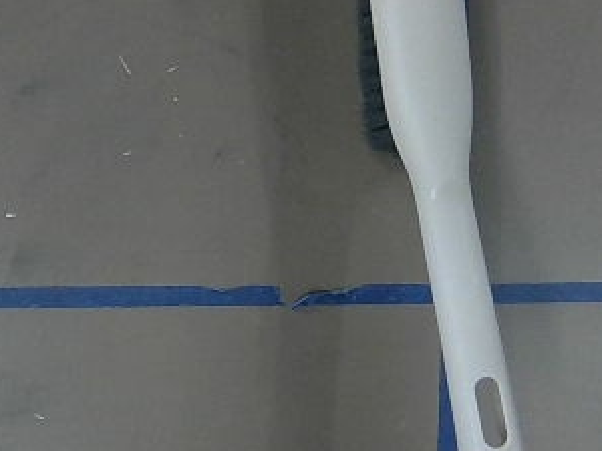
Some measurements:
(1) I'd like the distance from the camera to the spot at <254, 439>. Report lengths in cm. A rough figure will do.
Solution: It's 45 cm away.
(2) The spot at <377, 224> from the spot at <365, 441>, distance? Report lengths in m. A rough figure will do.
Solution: About 0.11 m.
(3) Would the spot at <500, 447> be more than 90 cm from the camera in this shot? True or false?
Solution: false
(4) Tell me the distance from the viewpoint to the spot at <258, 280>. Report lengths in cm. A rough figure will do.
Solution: 44 cm from the camera.
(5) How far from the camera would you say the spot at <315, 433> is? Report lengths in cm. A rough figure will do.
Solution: It's roughly 45 cm from the lens.
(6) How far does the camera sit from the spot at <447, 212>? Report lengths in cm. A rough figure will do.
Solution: 39 cm, roughly.
